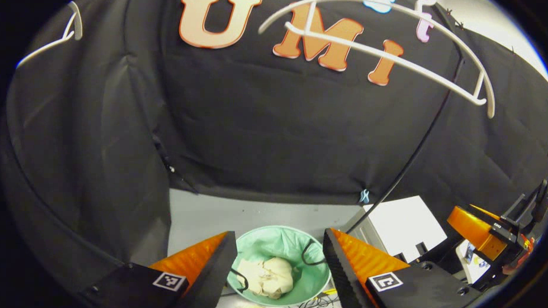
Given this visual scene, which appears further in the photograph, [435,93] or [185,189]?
[185,189]

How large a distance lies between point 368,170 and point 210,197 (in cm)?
119.8

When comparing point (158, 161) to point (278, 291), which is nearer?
point (278, 291)

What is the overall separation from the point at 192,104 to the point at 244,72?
0.31 meters

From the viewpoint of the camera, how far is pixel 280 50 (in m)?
0.66

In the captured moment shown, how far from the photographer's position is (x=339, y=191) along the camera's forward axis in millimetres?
1417

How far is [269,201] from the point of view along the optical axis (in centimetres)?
140.3

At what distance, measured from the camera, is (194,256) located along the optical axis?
0.10 metres

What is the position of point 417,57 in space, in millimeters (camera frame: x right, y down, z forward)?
(742, -573, 642)

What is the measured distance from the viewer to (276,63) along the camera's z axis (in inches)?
27.62

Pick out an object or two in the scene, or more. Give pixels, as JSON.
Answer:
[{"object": "cream clothes", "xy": [267, 277]}, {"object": "green laundry hamper", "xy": [310, 291]}, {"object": "bare white hanger", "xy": [375, 52]}]

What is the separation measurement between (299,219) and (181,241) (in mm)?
871

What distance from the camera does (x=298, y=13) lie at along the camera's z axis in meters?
0.54

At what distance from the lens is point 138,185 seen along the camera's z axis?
788mm

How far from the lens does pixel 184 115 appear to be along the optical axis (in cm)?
86.1

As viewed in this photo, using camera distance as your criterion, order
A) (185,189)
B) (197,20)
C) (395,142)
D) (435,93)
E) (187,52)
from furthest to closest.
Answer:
(185,189)
(395,142)
(435,93)
(187,52)
(197,20)

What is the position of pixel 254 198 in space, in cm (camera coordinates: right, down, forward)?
(-14.9, 37.5, 136.8)

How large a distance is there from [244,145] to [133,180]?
63.5 centimetres
